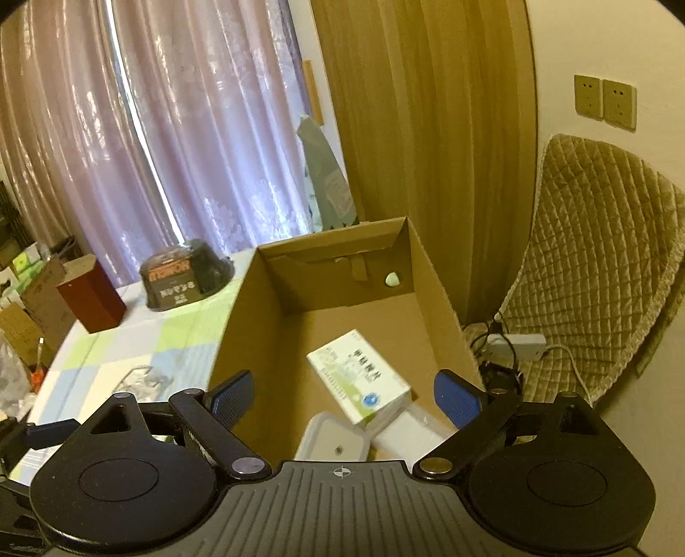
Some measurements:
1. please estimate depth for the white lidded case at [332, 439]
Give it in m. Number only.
0.274
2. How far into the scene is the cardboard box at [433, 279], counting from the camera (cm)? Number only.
31.0
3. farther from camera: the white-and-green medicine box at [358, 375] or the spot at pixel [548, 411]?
white-and-green medicine box at [358, 375]
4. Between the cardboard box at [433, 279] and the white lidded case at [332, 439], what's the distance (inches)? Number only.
7.2
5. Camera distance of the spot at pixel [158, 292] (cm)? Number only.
56.5
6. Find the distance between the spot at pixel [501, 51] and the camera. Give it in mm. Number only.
485
